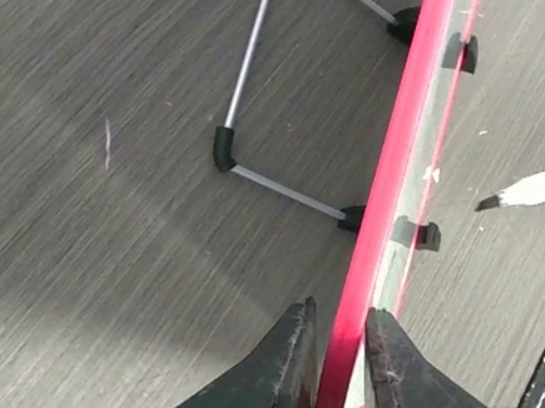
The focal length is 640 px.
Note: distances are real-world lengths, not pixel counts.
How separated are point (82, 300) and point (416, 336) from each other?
0.235 metres

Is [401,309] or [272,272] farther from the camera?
[401,309]

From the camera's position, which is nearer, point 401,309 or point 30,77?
point 30,77

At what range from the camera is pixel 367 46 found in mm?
445

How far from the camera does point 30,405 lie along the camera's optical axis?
0.320 meters

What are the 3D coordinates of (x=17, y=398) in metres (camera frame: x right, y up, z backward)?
(-0.121, -0.093, -0.317)

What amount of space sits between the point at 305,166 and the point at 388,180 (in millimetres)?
281

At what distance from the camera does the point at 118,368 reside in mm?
343

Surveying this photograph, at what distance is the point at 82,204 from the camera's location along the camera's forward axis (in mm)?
340

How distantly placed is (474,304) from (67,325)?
0.303 metres

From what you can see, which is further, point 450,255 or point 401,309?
point 450,255

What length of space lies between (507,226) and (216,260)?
26.3 cm

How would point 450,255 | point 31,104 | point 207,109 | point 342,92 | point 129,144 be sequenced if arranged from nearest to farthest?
point 31,104
point 129,144
point 207,109
point 342,92
point 450,255

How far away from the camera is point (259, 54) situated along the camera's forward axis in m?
0.400

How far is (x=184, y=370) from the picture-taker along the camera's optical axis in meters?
0.361

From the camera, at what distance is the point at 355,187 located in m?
0.431

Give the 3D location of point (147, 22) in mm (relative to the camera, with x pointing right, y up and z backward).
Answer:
(-66, 98, -366)

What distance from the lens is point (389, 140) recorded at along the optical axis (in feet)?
0.436

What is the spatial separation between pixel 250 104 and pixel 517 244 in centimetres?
26.7

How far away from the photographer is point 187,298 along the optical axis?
1.199ft

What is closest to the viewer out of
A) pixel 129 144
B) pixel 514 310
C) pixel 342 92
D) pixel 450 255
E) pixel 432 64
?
pixel 432 64

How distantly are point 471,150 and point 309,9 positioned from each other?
17.2cm

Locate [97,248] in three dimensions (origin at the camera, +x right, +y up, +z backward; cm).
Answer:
(-8.9, -2.3, -34.2)
